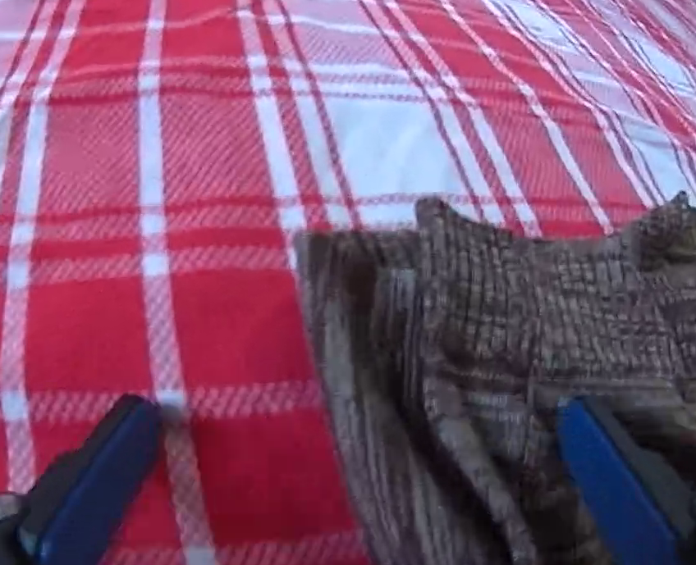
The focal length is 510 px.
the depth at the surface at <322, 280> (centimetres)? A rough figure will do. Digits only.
12
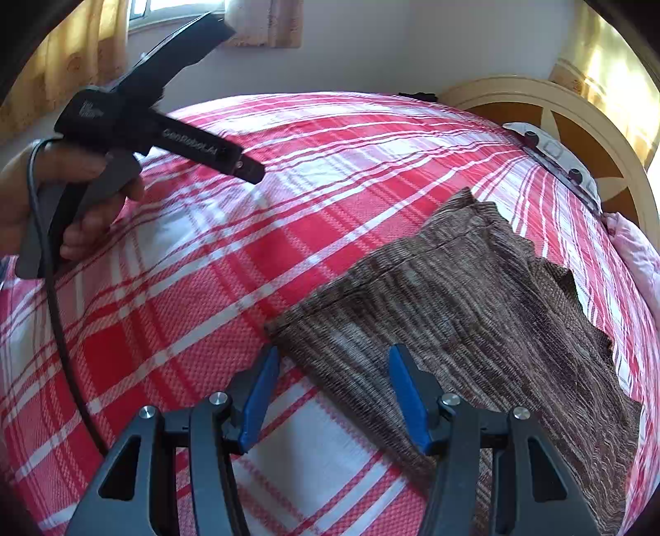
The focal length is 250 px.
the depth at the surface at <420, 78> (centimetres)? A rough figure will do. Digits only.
126
